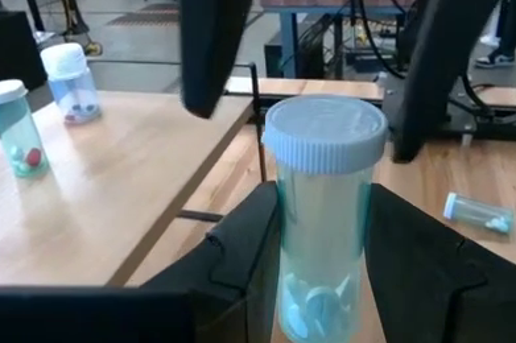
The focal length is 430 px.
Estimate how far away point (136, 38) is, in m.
3.888
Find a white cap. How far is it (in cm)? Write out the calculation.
Location: (326, 128)
Endpoints: (264, 134), (386, 134)
Apparent size = 386 − 264 = 122 px
Physical size ≈ 2.5 cm
Depth = focal length × physical size / apparent size = 430 × 2.5 / 122 = 8.8 cm
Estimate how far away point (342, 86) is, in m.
0.761
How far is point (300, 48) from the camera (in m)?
1.886
